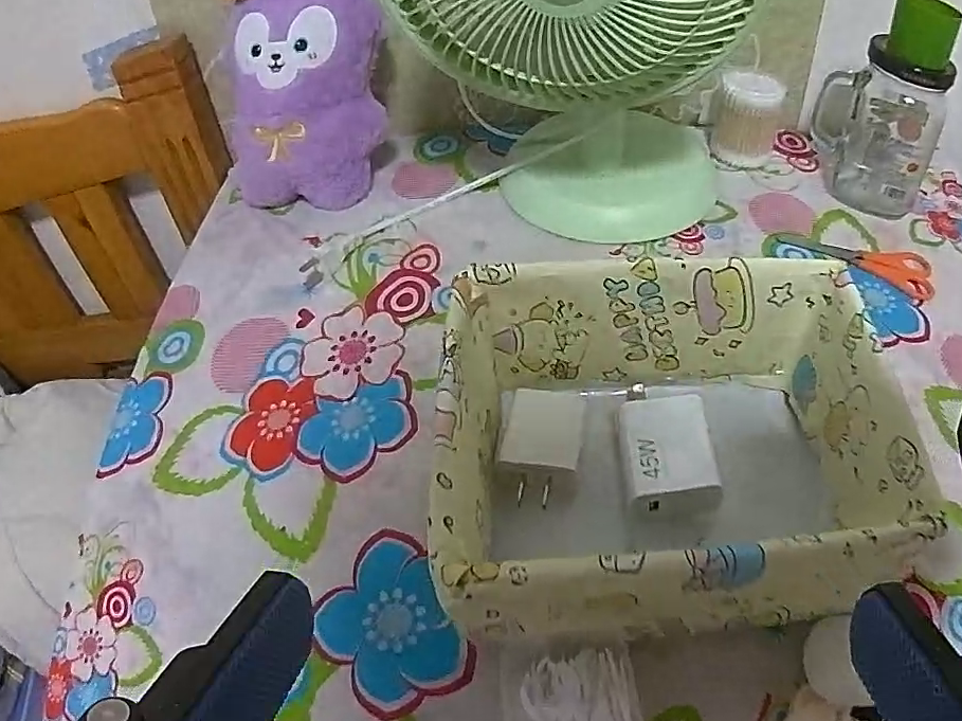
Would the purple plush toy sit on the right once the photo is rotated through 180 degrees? Yes
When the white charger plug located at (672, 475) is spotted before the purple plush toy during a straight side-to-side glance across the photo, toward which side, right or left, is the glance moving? Left
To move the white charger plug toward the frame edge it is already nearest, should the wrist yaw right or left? Left
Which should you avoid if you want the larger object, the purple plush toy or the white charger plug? The white charger plug
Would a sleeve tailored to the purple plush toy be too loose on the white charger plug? Yes
